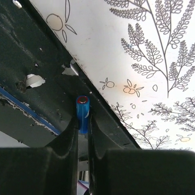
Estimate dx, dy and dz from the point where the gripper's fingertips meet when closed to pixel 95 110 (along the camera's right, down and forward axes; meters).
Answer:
(0.011, -0.010, -0.012)

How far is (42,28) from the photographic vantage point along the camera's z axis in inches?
3.33

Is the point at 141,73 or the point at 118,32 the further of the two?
the point at 141,73

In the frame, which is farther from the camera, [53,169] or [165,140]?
[165,140]

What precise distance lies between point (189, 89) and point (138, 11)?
0.07 metres

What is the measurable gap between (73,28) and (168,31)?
0.156 ft

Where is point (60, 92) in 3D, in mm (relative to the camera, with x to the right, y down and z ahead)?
(-29, -4, 122)

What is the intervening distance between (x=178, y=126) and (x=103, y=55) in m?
0.10

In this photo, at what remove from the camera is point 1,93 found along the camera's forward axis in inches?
4.72

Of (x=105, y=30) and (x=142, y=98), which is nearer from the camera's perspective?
(x=105, y=30)

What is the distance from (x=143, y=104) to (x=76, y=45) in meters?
0.07

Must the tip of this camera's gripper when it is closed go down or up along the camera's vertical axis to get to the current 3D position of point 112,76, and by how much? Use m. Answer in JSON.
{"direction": "up", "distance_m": 0.034}

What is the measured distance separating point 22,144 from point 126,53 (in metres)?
0.17

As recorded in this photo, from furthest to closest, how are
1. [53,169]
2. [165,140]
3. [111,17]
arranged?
[165,140], [111,17], [53,169]

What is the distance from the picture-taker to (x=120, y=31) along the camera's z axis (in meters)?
0.08

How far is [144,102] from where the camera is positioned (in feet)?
0.41

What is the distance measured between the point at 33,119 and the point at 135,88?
94 mm

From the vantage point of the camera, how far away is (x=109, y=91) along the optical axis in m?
0.12

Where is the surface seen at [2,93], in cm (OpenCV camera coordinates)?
(-7.5, -0.3, 12.0)

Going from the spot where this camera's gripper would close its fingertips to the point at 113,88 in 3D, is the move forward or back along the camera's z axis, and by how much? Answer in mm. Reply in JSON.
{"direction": "back", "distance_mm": 36}

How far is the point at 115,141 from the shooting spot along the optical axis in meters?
0.18

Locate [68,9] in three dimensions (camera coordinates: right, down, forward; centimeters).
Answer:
(-1.3, -4.1, 7.4)

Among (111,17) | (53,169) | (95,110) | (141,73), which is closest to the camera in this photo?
(53,169)

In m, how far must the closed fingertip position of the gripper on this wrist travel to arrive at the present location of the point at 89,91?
0.04

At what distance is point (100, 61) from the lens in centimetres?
9.6

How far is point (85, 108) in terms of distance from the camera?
4.85 inches

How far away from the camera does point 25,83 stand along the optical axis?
0.377 feet
